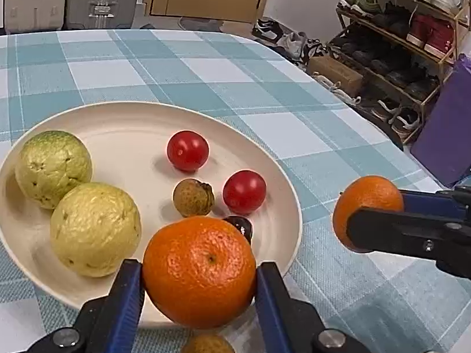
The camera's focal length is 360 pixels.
<question>So if the cream plate seen at (126, 137) were to go to where the red cherry tomato seen at (245, 189) is, what's that move in the camera's left/right, up/down and forward/back? Measure in metres.</question>
<answer>right by 0.099; down by 0.045; back by 0.046</answer>
<question>The tan fruit seen at (194, 197) stays where it is. Does the cream plate seen at (126, 137) need to move up or down in the image to get there?</question>
<answer>down</answer>
<question>Would you say the red cherry tomato seen at (245, 189) is narrower than 0.01 meters? Write 1 for yes and 0 for no.</question>
<answer>0</answer>
